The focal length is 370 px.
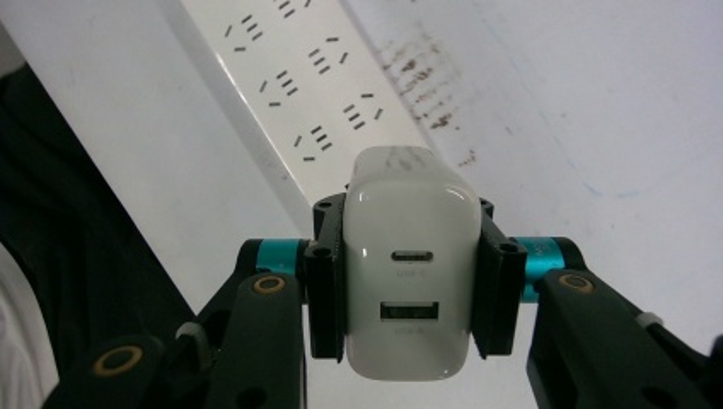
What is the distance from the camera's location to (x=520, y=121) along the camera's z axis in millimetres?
258

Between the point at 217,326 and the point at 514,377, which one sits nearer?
the point at 217,326

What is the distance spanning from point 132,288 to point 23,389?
14.1 cm

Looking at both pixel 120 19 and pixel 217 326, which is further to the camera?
pixel 120 19

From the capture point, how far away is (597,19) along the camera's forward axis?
24.7 cm

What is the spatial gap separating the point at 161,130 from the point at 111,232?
161 millimetres

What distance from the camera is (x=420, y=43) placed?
0.841ft

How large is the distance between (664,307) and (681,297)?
1.3 cm

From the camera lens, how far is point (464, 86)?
0.257 m

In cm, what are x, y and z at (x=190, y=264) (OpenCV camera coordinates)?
(-13.2, 4.7, 28.5)

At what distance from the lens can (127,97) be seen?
0.897 feet

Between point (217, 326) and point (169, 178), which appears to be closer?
point (217, 326)

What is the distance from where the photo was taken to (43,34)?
27.2cm

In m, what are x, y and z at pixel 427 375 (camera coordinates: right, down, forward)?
(0.017, 0.043, 0.092)

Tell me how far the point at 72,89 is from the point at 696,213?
1.506 feet

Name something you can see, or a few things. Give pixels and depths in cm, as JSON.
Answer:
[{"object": "white USB charger", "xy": [408, 285], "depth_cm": 8.6}]

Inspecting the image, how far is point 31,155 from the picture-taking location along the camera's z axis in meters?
0.370

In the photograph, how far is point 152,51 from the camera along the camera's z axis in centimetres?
26.8
